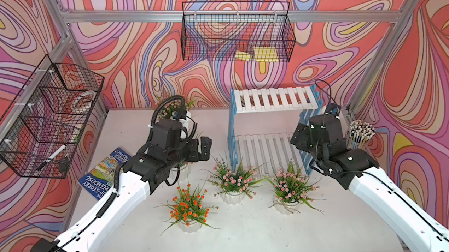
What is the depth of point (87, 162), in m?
1.085
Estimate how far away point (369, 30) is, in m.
0.986
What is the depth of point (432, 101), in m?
0.802
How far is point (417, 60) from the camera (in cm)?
86.3
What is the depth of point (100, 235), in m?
0.434
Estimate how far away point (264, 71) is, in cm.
112.9
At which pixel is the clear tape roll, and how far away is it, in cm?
(83, 100), 89.1 cm
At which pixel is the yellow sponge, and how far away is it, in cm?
(260, 55), 85.0 cm
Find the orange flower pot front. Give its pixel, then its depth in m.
(186, 212), 0.749 m
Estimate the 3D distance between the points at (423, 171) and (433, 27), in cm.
45.5
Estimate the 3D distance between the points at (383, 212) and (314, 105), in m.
0.445
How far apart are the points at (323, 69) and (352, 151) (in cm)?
64.9
